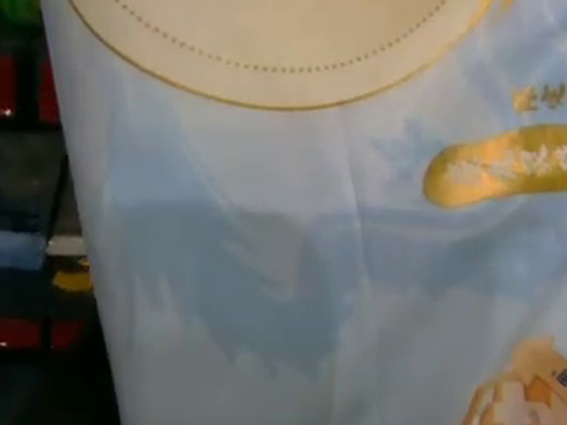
Given the point at 13,31 and the point at 52,245, return the one farther from the camera. Answer in JSON.
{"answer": "point at 52,245"}
Does the point at 8,320 fall at a range of less than 400mm from the camera? Answer in JSON.
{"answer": false}
Find the distance between the point at 74,265 and the camera. In mm, please. Answer in JSON.
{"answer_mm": 727}
Determine whether the point at 29,241 is located at a distance greater than 520mm from the camera. Answer in JSON.
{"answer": true}
In the actual world, the point at 74,265 is how far from the point at 52,245 in mm? Answer in JSON.
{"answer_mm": 35}
